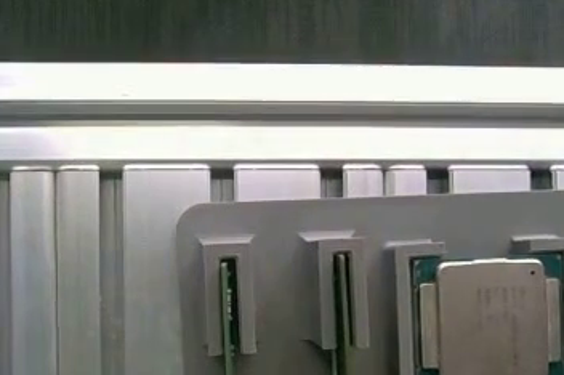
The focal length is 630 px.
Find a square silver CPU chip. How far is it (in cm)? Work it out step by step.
Position in the image: (491, 302)
Opposite edges: (437, 325), (546, 321)
Span in pixels = √((546 - 437)² + (325 - 321)²) = 109 px
Real span ≈ 3.8 cm
Depth = focal length × real span / span in pixels = 630 × 3.8 / 109 = 22.0 cm
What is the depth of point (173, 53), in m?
1.06
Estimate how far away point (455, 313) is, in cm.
21.2
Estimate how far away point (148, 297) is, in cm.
22.5
